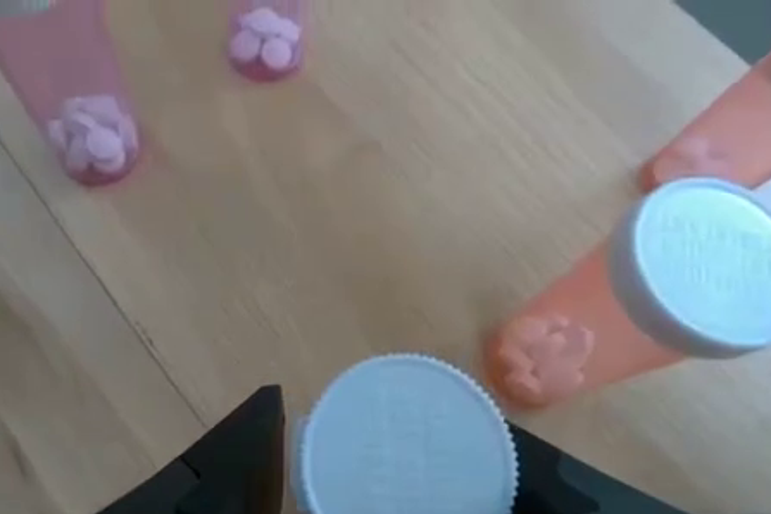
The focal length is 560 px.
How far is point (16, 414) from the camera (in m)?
0.26
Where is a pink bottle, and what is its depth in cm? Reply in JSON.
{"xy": [45, 35], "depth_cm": 9.8}
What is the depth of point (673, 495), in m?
0.13
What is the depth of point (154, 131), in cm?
14.8
